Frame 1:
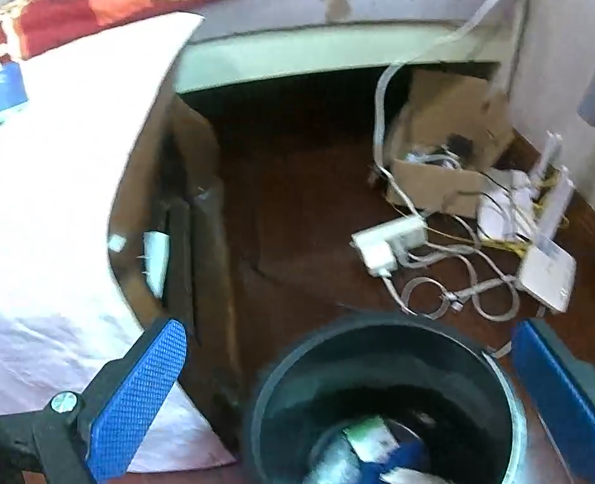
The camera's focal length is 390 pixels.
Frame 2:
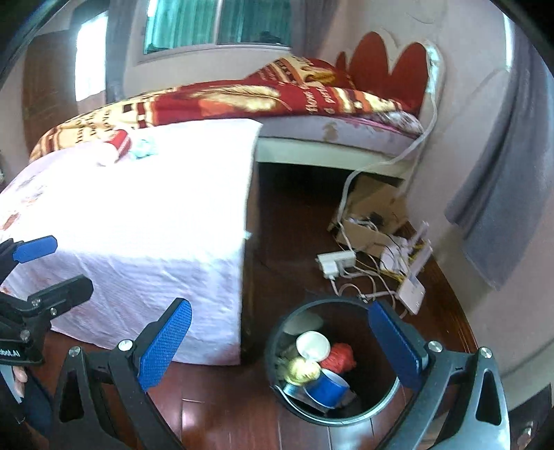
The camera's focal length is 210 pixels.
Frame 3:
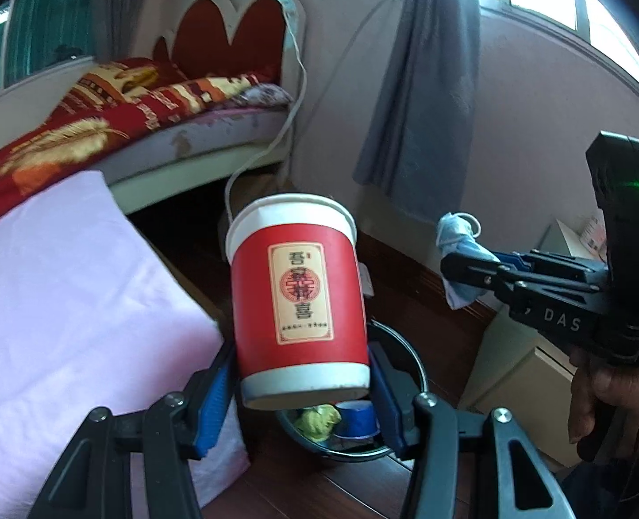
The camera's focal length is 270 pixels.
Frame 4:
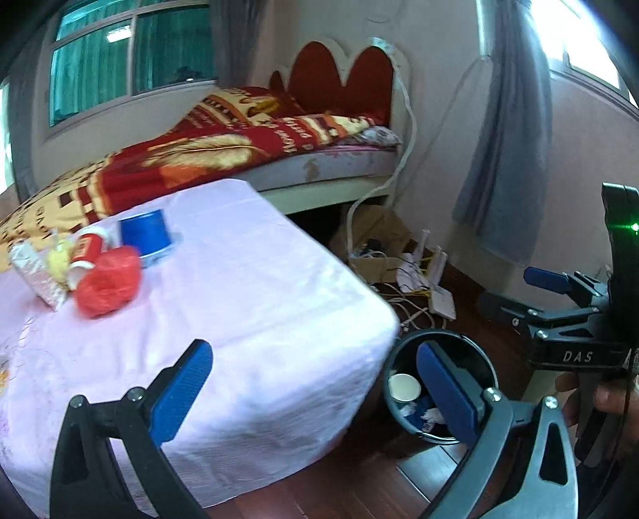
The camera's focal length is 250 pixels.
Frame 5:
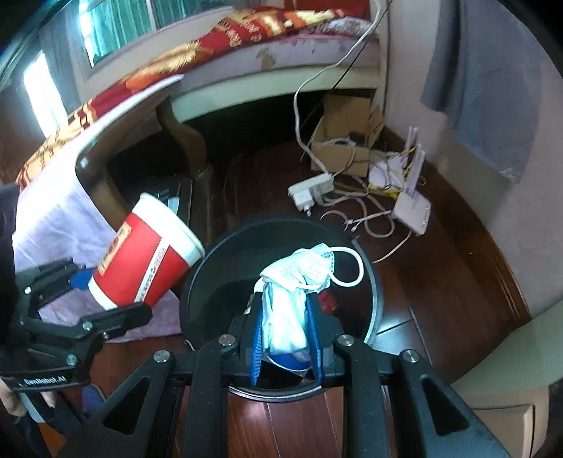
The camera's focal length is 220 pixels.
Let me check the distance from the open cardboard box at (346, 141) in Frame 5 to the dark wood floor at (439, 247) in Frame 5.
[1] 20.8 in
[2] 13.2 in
[1] 20.8 in
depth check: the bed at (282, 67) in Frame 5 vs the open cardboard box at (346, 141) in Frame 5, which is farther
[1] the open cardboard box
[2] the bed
[1] the open cardboard box
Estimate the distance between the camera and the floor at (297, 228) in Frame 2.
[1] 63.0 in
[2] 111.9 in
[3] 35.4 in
[3] 35.4 in
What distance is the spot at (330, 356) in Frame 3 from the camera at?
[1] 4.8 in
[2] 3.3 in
[2] 3.3 in
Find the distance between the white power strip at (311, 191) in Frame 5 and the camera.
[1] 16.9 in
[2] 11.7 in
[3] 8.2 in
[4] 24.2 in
[4] 24.2 in
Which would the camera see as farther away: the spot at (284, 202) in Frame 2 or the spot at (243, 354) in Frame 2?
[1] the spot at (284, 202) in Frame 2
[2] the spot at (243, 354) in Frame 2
[1] the spot at (284, 202) in Frame 2
